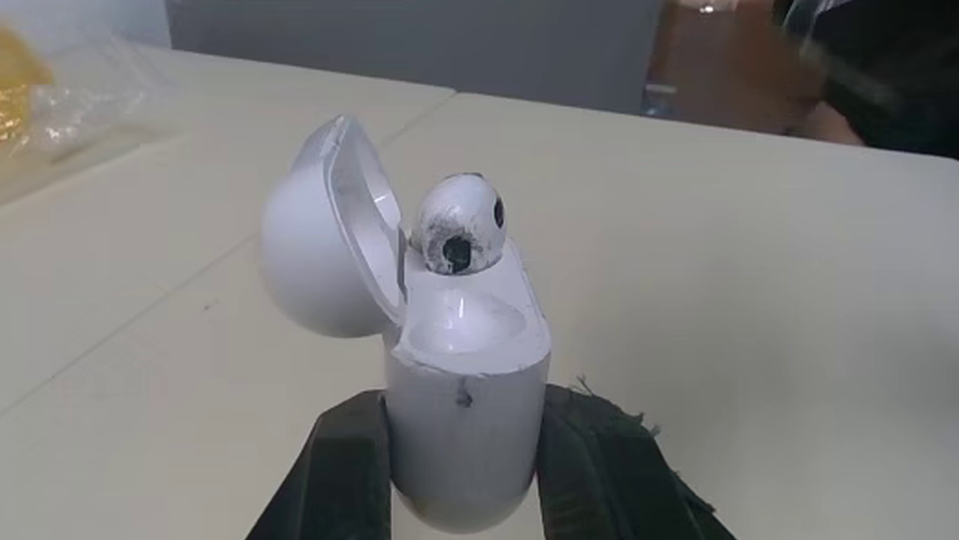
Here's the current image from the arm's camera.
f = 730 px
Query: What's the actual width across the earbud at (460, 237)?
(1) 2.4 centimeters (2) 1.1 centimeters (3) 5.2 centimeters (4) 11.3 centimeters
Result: 2
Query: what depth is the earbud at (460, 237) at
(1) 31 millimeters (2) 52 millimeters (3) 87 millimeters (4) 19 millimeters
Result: 3
